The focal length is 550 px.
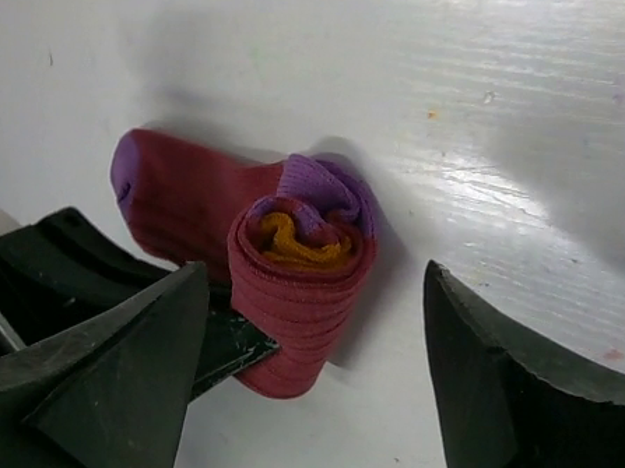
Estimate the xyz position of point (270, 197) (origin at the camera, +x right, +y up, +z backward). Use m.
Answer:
(-0.016, 0.014, -0.209)

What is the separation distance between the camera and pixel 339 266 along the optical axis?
198 millimetres

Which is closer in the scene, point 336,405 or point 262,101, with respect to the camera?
point 262,101

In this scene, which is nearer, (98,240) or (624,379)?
(624,379)

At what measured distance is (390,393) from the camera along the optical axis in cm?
23.7

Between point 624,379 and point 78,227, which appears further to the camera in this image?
point 78,227

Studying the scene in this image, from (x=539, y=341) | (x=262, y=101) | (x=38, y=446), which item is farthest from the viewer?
(x=262, y=101)

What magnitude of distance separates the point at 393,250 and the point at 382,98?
0.190 ft

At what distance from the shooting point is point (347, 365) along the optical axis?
0.25 metres

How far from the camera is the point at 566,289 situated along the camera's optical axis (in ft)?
0.55

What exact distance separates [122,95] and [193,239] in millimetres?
111

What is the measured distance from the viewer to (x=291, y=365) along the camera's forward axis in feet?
0.75

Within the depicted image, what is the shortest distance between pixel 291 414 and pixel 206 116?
162 mm

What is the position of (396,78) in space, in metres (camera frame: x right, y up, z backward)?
(0.029, 0.054, -0.187)

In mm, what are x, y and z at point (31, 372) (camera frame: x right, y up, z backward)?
(-39, -19, -78)

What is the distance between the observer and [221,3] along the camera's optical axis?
240 mm

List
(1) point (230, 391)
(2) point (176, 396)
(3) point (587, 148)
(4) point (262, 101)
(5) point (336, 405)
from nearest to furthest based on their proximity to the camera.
(2) point (176, 396) < (3) point (587, 148) < (4) point (262, 101) < (5) point (336, 405) < (1) point (230, 391)

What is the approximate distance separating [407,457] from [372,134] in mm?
141

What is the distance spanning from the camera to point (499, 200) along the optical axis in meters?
0.17

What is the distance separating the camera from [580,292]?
0.16 metres

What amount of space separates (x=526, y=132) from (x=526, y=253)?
1.52 inches

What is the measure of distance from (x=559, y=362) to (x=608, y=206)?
87 mm

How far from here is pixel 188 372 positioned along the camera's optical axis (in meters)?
0.13
